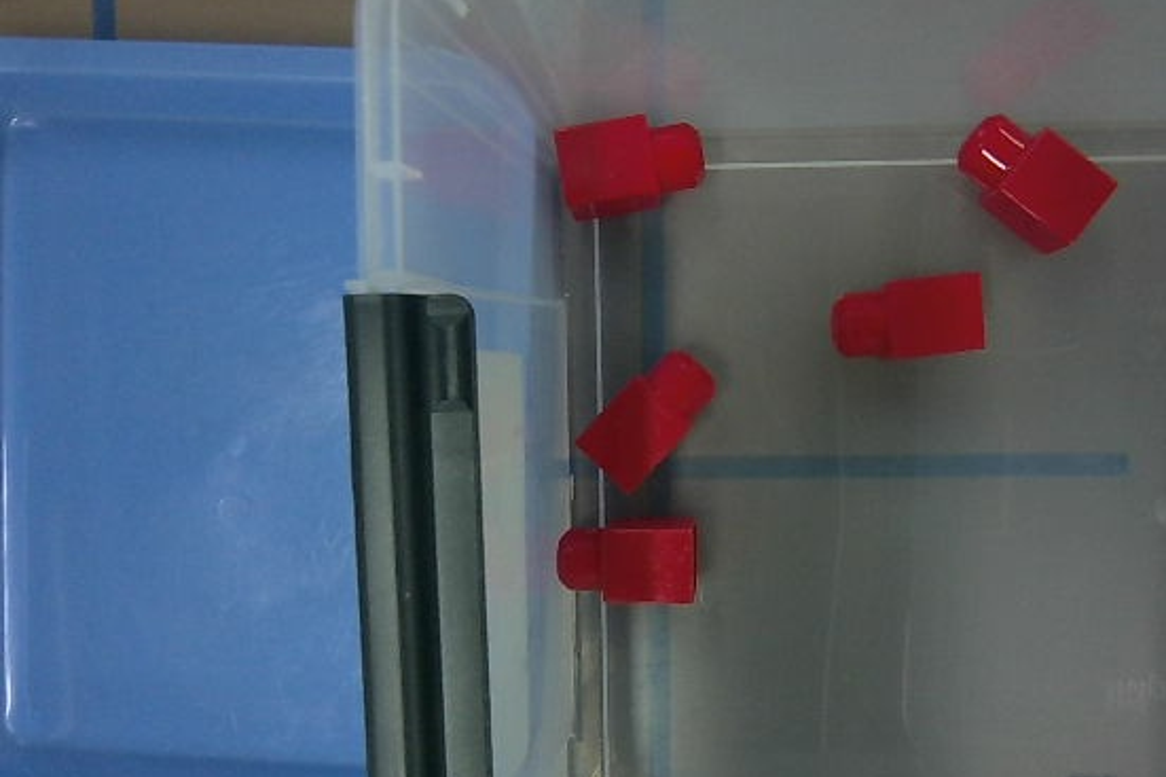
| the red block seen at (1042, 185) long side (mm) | 57 |
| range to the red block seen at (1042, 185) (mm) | 382 |
